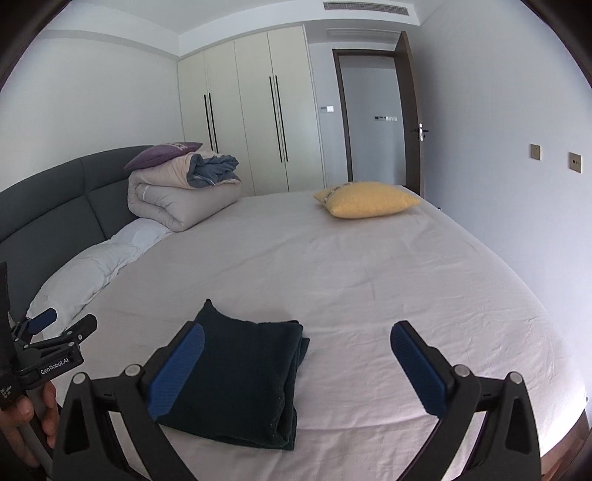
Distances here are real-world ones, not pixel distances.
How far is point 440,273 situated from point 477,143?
185.0cm

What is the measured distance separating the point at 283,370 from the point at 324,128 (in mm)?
2786

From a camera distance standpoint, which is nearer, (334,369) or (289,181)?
(334,369)

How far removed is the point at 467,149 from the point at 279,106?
2.00m

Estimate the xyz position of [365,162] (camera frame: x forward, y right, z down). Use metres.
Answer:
(3.406, 1.075, -1.503)

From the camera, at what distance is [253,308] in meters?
0.52

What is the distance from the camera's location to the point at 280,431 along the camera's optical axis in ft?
0.71

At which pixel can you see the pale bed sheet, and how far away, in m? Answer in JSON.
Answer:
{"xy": [370, 281], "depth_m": 0.542}

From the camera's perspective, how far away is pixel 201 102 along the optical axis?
2.07 meters

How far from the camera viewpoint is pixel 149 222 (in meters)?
1.18

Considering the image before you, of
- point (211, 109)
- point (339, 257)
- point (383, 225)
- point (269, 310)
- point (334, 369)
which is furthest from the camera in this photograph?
point (211, 109)

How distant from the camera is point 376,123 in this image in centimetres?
308.5

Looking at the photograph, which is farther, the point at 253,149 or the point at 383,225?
the point at 253,149

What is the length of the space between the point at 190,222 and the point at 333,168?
214.4cm

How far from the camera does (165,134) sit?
6.439 feet

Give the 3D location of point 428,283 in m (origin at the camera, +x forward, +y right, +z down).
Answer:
(0.491, 0.315, 0.070)

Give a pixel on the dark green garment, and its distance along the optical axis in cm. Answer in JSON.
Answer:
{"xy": [241, 374], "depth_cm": 30.6}

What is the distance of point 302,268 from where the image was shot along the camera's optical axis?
65.6 cm

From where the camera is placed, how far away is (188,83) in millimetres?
1931
